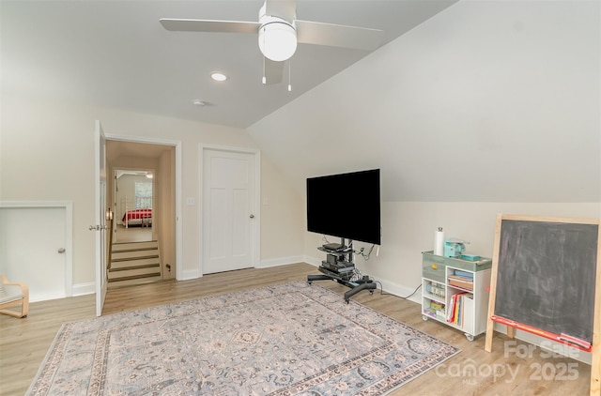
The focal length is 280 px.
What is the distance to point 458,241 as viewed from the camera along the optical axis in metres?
2.50

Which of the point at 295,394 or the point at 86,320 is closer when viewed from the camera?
the point at 295,394

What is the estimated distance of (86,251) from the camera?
11.2 feet

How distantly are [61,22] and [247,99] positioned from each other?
5.46ft

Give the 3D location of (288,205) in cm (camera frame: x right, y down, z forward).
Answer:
(-21, 14, 495)

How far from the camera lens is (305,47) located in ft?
6.75

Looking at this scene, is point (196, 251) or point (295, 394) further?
point (196, 251)

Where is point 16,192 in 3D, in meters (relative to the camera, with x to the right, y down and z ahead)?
(-3.14, -0.06, 3.06)

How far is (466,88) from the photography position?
1.95 m

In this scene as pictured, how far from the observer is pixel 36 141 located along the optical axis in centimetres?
314

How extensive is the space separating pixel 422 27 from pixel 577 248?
182 cm

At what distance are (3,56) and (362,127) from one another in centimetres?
311

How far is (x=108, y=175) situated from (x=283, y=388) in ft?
19.0

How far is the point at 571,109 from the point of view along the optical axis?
1.67m

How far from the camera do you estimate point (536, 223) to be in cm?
207

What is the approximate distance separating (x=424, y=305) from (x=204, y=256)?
308cm

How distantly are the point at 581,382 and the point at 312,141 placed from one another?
313 centimetres

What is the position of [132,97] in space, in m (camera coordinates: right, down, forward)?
(-1.87, -1.12, 3.08)

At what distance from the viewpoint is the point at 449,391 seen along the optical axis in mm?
1668

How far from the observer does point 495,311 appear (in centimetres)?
218

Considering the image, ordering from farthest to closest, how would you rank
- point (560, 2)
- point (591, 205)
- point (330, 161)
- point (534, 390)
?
point (330, 161) > point (591, 205) > point (534, 390) > point (560, 2)

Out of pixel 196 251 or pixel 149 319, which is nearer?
pixel 149 319

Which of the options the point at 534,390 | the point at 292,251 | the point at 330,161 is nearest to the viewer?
the point at 534,390
